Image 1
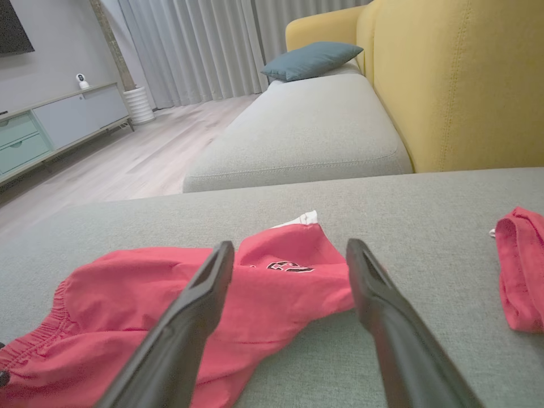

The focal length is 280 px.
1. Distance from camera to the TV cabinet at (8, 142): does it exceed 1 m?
Yes
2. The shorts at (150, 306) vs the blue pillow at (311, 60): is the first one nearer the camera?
Yes
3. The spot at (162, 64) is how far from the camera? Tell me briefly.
The camera is 3.80 m from the spot at (162, 64).
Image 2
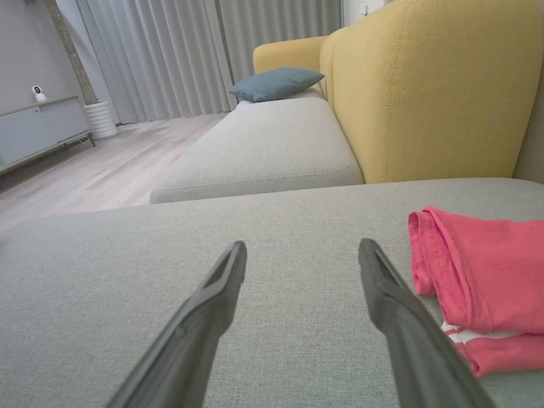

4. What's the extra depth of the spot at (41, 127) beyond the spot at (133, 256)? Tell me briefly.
That's about 2.10 m.
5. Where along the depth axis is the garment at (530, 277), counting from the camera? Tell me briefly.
I'd say 0.21 m.
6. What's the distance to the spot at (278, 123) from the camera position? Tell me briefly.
The spot at (278, 123) sits about 1.04 m away.
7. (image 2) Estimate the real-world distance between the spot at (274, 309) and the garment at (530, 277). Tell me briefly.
approx 0.22 m
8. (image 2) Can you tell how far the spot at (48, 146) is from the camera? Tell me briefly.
That's 2.51 m.
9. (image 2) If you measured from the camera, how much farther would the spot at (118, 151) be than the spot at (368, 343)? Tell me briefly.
Looks like 2.47 m.
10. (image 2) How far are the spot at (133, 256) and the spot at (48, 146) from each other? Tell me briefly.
I'd say 2.78 m.
